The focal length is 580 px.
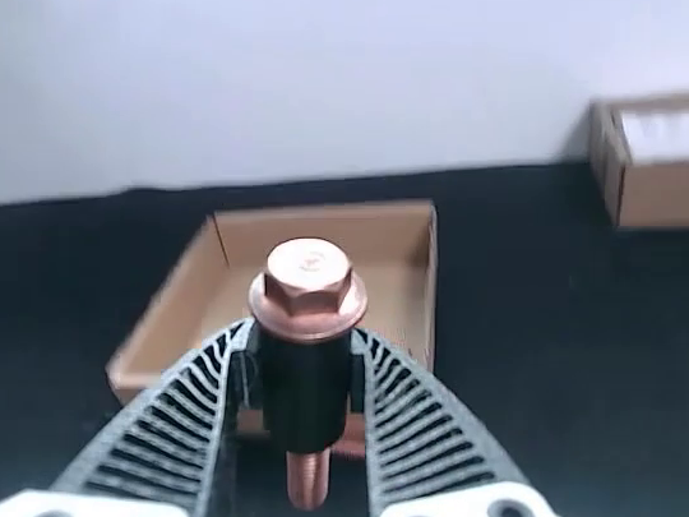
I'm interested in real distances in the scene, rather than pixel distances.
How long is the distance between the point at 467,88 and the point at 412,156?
0.073 meters

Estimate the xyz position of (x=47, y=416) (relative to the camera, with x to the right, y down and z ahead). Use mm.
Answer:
(-184, 98, 356)

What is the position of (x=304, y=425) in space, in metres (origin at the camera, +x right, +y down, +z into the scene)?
(-0.009, 0.035, 0.124)

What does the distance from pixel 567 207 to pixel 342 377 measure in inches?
14.32

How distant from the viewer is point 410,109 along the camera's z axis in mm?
476

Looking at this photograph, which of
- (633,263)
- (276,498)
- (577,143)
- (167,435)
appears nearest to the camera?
(167,435)

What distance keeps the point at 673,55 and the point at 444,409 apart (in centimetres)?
42.7

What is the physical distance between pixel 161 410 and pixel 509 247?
35.0cm

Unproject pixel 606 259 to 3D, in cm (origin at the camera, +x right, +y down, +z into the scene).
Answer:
(16.8, 0.1, 38.1)

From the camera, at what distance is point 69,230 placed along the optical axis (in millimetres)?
571

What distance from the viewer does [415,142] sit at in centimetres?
49.2

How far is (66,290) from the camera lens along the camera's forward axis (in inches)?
18.74

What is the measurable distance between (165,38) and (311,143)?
0.486 ft

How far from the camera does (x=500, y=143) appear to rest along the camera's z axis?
0.483 m

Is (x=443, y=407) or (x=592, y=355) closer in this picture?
(x=443, y=407)

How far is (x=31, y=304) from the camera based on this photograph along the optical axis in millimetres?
470

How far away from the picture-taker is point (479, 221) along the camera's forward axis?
44.8 centimetres

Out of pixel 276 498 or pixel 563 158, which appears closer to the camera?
pixel 276 498

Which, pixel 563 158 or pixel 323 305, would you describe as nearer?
pixel 323 305

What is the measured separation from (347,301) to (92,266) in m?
0.446

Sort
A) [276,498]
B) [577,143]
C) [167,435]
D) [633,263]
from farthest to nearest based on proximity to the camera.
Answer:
[577,143]
[633,263]
[276,498]
[167,435]

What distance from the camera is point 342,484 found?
279mm

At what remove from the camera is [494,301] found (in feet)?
1.211
